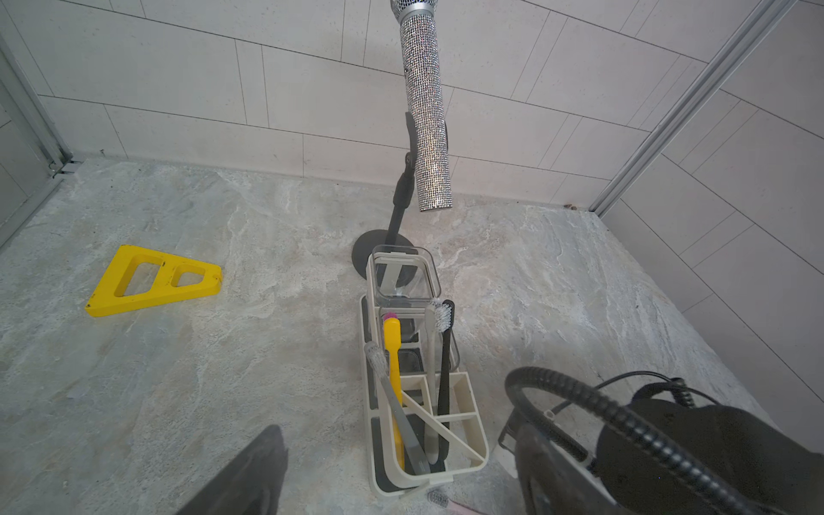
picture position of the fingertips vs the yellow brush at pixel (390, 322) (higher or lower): Lower.
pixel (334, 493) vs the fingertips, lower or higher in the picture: Lower.
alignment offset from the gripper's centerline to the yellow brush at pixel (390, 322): Left: 0.4 inches; down: 2.8 inches.
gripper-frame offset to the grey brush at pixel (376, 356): Left: 0.8 inches; down: 3.5 inches; forward: 5.1 inches.
